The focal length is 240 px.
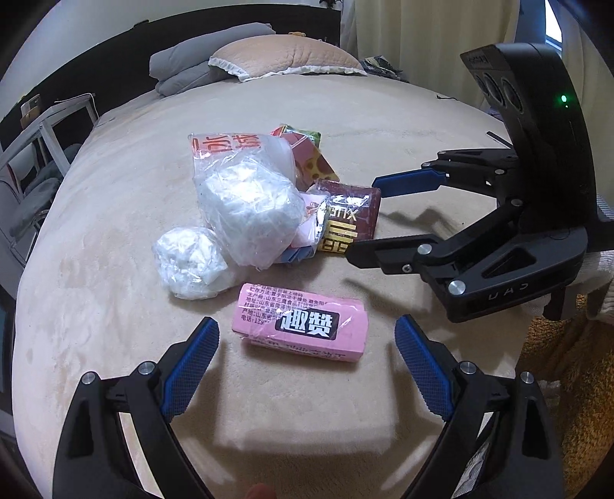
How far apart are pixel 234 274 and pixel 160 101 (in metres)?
1.03

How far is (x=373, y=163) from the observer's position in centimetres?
25.3

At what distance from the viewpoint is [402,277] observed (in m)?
0.16

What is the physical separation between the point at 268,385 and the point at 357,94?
2.051 feet

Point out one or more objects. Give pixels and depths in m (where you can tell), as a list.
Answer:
- orange rug (575, 384)
- pink wrapped pack (303, 326): 0.104 m
- beige bed (115, 192): 0.216 m
- peach pillow (284, 58): 0.697 m
- dark red packet (350, 221): 0.164 m

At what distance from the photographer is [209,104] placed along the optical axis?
465mm

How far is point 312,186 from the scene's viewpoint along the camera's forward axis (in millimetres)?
175

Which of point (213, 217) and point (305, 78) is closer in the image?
point (213, 217)

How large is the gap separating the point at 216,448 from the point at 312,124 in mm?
384

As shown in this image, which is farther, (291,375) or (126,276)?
(126,276)

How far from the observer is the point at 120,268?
0.502ft

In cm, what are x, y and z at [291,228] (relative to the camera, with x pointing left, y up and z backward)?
(0.9, 1.4, -11.9)

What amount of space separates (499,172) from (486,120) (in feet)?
2.66

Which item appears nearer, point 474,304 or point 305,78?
point 474,304

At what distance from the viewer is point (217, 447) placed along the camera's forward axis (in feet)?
0.28

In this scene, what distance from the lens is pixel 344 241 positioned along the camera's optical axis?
0.16 m

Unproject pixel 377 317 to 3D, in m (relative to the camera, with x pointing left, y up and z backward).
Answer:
(-0.042, -0.037, -0.139)

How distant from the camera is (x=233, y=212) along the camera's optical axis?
0.11 metres
